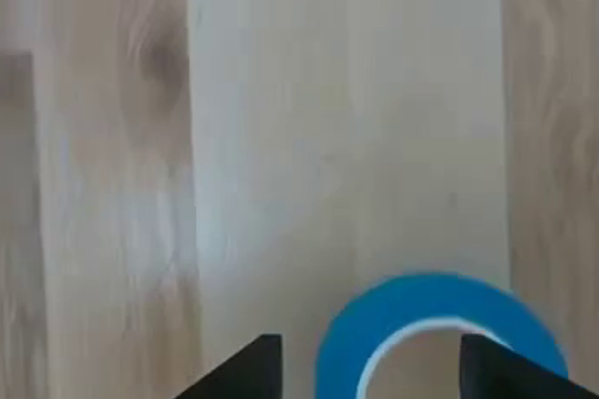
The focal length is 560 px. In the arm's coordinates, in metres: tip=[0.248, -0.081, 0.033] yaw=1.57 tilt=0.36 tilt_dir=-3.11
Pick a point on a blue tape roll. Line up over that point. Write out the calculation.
Blue tape roll: at (417, 303)
Where the gripper would land: (367, 340)
Gap right in the picture ≈ 0.012 m
Gap up in the picture ≈ 0.009 m
Picture right, in the arm's axes = (cos(yaw), sin(yaw)) = (cos(1.57), sin(1.57)) = (0.001, 1.000)
Picture up, in the arm's axes = (-sin(yaw), cos(yaw)) = (-1.000, 0.001)
Move = gap right · picture right + gap up · picture up = 0.012 · (0.001, 1.000) + 0.009 · (-1.000, 0.001) = (-0.009, 0.012) m
New position = tip + move = (0.248, -0.081) + (-0.009, 0.012) = (0.239, -0.069) m
Length of the move = √((-0.009)² + 0.012²) = 0.015 m
Lined up to begin with (within 0.02 m)? 0.015 < 0.02, so yes
